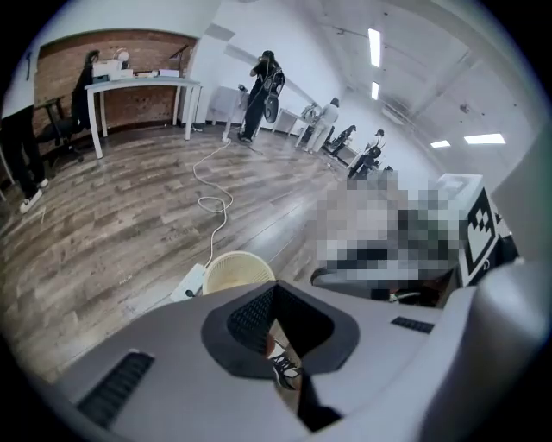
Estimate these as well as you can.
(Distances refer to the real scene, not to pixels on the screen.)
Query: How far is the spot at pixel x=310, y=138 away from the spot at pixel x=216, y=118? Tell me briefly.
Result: Roughly 8.4 ft.
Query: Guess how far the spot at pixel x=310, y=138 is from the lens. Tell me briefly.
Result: Approximately 10.9 ft.
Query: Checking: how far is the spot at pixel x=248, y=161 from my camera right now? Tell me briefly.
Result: Estimated at 5.4 ft.
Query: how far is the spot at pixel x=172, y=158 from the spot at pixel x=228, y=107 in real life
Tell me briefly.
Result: That's roughly 6.1 ft.
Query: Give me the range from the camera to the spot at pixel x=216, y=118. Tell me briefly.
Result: Depth: 6.8 ft.
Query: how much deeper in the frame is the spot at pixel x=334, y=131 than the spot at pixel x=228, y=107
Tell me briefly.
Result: Around 8.5 ft, I think.
